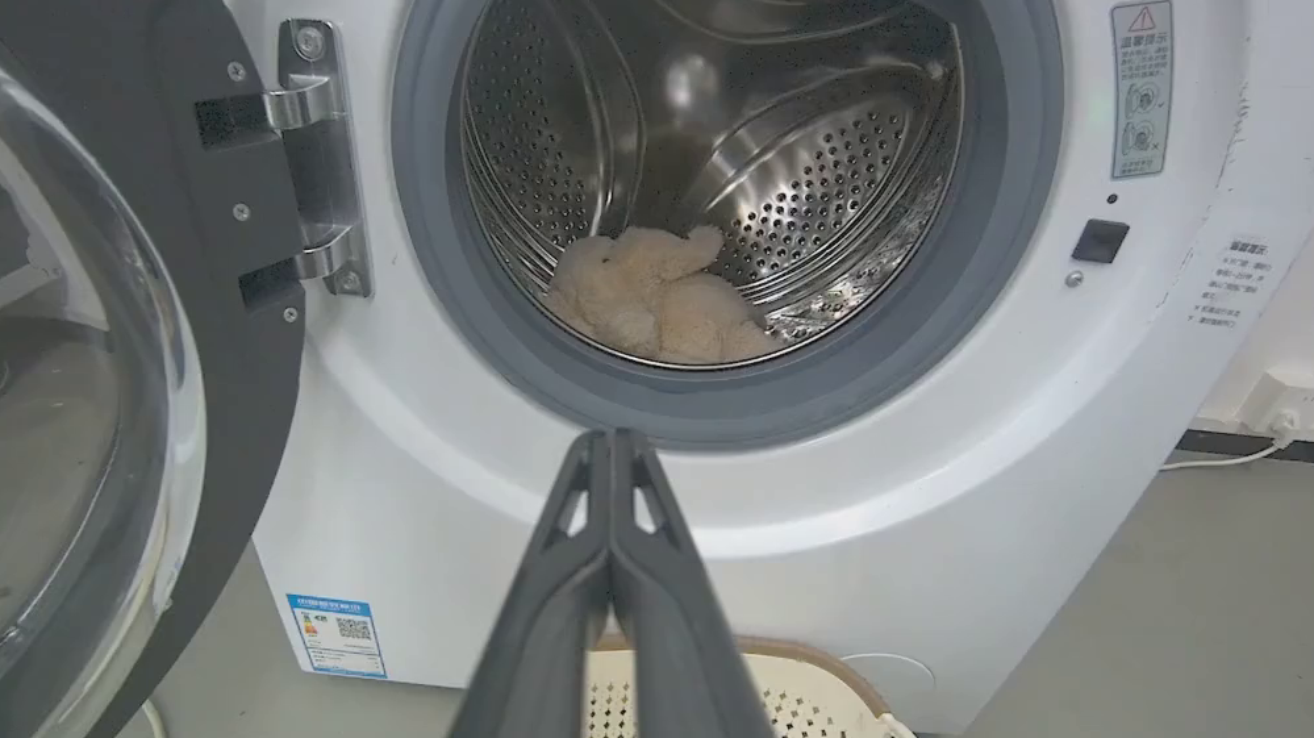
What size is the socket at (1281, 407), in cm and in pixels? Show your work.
Physical span: about 11.2 cm
Opposite edges: (1262, 434), (1307, 372)
Span in pixels = sqrt((1307 - 1262)^2 + (434 - 372)^2) = 77 px
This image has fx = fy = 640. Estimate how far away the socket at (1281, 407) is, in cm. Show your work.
Distance from the camera = focal length * physical span / span in pixels = 640 * 11.2 / 77 = 93.1 cm
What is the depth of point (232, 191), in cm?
27.7
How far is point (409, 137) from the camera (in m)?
0.329
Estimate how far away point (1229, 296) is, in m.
0.325
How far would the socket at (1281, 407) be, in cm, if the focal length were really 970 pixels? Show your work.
Distance from the camera = focal length * physical span / span in pixels = 970 * 11.2 / 77 = 141.1 cm
